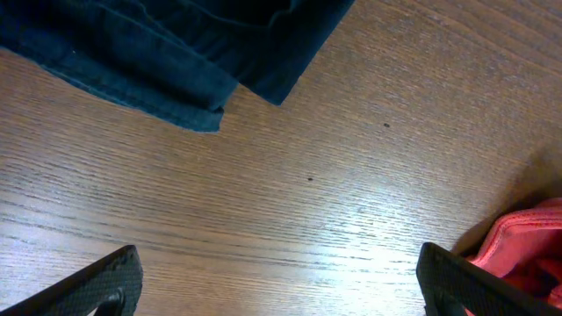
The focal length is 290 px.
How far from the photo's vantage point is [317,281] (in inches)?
7.91

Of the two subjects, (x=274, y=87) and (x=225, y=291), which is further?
(x=225, y=291)

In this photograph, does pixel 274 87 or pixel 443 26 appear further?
pixel 443 26

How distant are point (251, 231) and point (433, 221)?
0.412 ft

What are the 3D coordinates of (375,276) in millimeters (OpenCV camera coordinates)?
(68, 86, 208)

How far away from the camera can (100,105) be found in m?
0.134

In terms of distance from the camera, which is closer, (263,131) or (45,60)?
(45,60)

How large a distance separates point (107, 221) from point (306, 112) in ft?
0.410

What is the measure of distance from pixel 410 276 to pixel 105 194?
21.4cm

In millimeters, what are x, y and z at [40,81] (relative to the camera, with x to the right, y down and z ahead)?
(-108, -35, 126)

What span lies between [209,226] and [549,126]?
22.3 centimetres

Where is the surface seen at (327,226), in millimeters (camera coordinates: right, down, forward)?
(29, 43, 183)

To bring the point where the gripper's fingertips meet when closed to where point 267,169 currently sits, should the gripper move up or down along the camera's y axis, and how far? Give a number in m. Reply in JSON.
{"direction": "up", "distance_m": 0.027}

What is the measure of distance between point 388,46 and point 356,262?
0.142m

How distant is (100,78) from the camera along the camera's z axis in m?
0.098

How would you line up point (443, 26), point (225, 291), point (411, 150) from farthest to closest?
point (225, 291) > point (411, 150) > point (443, 26)

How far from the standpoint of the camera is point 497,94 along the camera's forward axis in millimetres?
165

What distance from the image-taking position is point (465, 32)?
0.148 metres

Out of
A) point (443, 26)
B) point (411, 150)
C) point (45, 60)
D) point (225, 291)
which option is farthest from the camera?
point (225, 291)

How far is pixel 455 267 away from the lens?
0.076 m

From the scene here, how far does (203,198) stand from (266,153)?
0.045 metres

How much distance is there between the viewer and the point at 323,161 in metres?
0.165

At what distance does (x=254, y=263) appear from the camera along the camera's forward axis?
0.186 m

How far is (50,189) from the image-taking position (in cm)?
14.5

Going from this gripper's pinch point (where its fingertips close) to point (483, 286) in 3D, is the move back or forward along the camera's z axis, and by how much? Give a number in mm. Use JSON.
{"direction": "back", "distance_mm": 29}

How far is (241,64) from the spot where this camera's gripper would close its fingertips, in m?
0.067

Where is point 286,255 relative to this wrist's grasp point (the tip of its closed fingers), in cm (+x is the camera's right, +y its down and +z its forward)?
(0.4, 3.0, 9.2)
